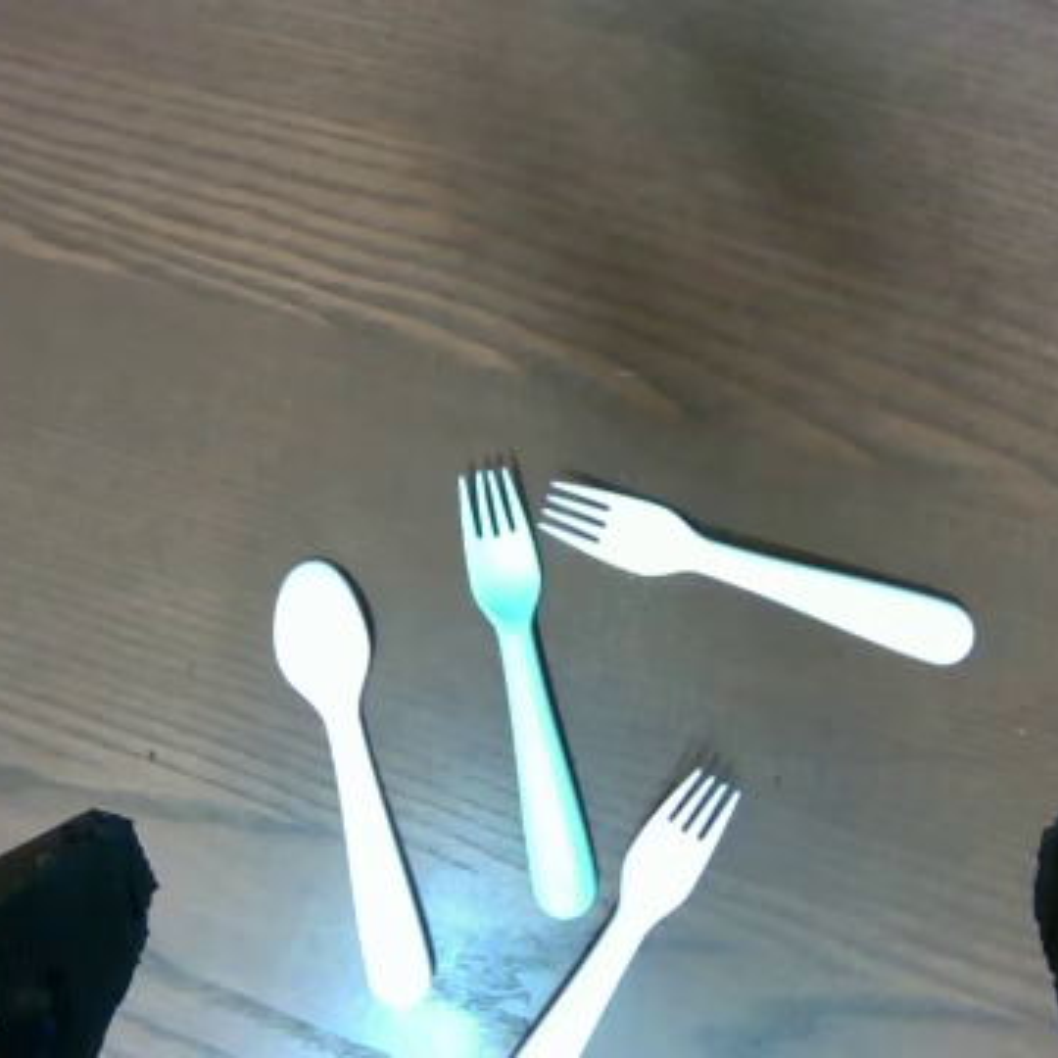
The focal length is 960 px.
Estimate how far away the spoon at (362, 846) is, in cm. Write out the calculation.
Real size ≈ 16.1 cm
Opposite edges: (306, 562), (394, 1006)
Size in the image = √((394 − 306)² + (1006 − 562)²) = 453 px
Distance = focal length × real size / size in the image = 960 × 16.1 / 453 = 34.1 cm
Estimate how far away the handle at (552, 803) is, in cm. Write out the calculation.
Real size ≈ 10.3 cm
Opposite edges: (527, 626), (569, 917)
Size in the image = √((569 − 527)² + (917 − 626)²) = 294 px
Distance = focal length × real size / size in the image = 960 × 10.3 / 294 = 33.6 cm
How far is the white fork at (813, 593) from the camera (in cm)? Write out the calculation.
Real size ≈ 16.2 cm
Opposite edges: (547, 506), (971, 646)
Size in the image = √((971 − 547)² + (646 − 506)²) = 447 px
Distance = focal length × real size / size in the image = 960 × 16.2 / 447 = 34.8 cm
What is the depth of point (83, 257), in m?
0.368
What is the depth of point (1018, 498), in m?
0.352
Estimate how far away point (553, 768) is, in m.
0.340
